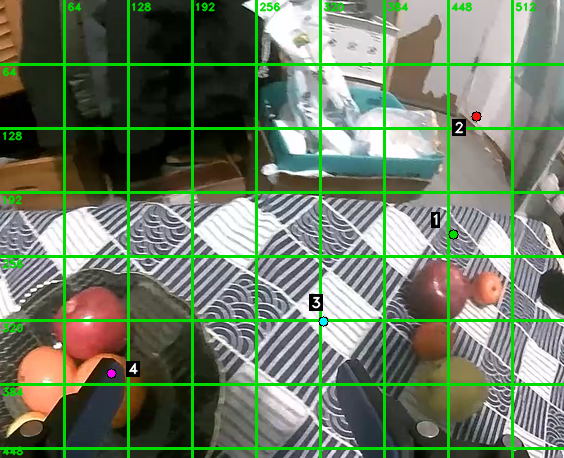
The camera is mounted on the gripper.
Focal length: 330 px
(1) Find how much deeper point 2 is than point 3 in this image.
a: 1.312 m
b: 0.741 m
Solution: a
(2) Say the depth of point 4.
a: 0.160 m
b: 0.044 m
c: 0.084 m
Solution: c
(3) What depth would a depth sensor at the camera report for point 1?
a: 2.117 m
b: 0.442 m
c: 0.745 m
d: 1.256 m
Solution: b
